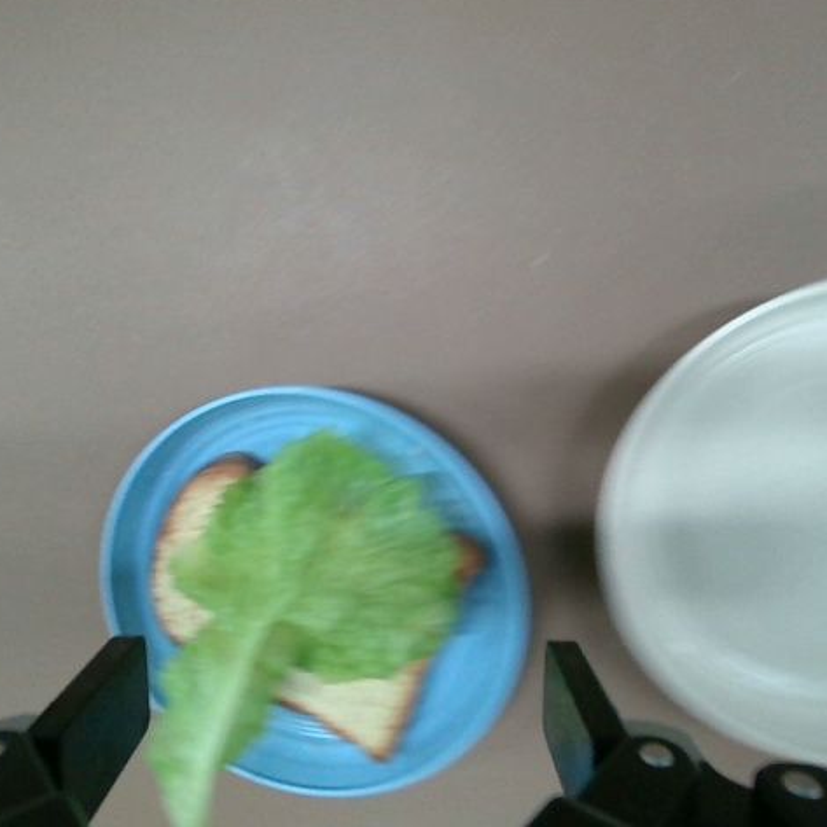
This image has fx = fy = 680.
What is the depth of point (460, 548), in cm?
28.8
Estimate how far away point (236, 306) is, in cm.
31.1
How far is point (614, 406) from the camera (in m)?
0.287
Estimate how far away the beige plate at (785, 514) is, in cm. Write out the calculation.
Actual span ~ 18.6 cm
Edges: (774, 299), (774, 752)
Span in the image = 752 - 299 = 453 px
Depth = focal length * actual span / span in the image = 680 * 18.6 / 453 = 27.9 cm
